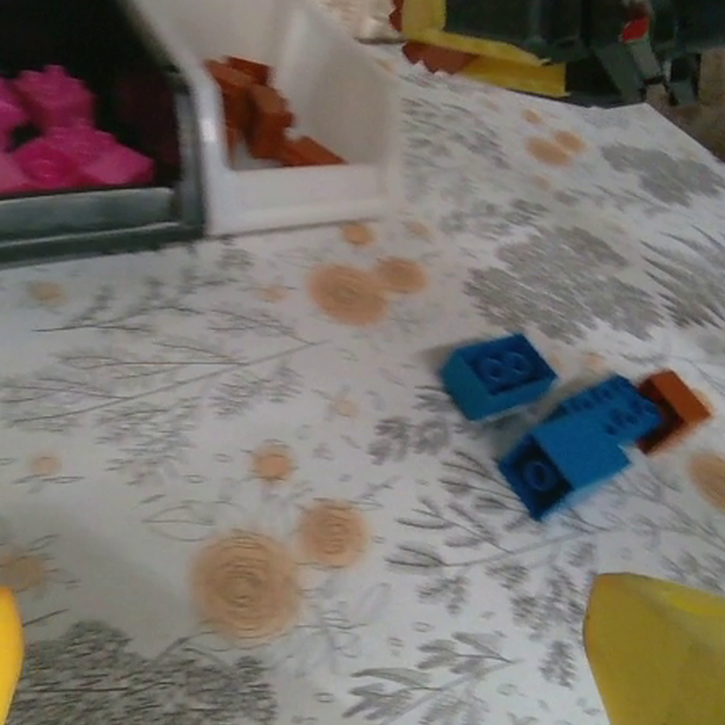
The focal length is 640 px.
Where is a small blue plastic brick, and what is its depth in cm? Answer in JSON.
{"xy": [492, 378], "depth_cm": 30.3}
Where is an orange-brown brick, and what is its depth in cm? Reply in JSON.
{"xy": [684, 412], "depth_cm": 30.8}
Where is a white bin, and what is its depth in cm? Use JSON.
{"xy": [343, 100], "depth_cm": 37.3}
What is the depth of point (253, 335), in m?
0.312
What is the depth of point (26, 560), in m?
0.220
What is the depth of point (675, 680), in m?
0.073
